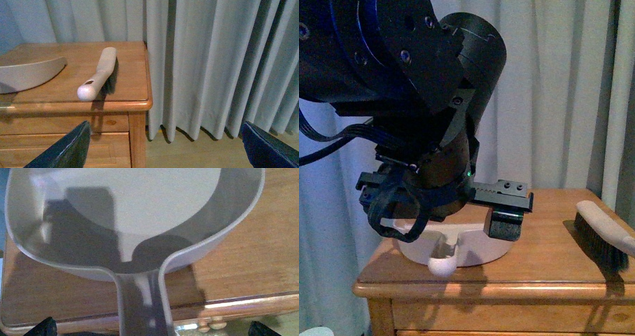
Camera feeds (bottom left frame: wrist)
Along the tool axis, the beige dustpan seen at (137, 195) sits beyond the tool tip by 17.8 centimetres.
